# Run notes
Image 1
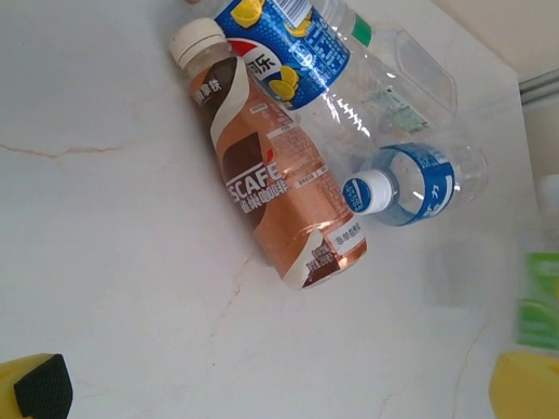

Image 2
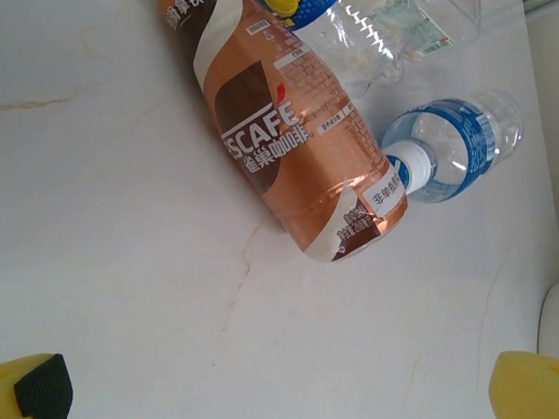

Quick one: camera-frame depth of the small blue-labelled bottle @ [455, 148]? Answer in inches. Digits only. 10.3
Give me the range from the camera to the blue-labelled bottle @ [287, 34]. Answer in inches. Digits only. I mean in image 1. 10.0
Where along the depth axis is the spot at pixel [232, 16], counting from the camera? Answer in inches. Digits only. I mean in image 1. 9.8
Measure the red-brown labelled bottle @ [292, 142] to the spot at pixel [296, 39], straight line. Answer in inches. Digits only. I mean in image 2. 1.8
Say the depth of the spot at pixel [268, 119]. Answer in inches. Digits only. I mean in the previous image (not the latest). 9.4
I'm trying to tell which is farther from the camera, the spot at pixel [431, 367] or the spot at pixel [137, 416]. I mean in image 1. spot at pixel [431, 367]
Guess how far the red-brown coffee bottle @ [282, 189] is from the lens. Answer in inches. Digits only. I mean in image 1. 9.1
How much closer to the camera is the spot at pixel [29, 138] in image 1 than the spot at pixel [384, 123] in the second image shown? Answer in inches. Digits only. 4.5
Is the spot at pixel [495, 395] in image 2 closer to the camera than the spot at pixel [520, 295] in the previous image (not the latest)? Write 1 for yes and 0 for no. 1
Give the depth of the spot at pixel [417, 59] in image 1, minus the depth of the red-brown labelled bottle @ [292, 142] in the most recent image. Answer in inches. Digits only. 6.8
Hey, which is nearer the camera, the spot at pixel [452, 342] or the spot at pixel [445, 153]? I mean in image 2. spot at pixel [445, 153]
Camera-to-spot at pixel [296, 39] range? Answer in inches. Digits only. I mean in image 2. 7.2
